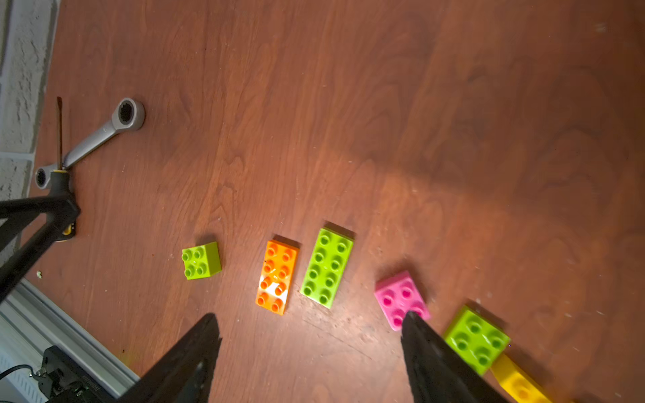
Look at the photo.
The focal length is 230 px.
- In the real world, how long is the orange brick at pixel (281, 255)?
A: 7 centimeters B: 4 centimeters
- A
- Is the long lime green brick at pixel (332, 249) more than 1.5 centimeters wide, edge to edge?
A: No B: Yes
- B
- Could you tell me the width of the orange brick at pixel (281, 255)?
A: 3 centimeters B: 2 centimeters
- A
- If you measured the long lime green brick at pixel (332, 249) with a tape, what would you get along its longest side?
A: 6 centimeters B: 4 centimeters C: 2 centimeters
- A
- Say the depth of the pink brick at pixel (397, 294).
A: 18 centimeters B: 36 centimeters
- A
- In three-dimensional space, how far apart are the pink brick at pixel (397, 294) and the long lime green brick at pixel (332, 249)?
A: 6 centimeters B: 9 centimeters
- A
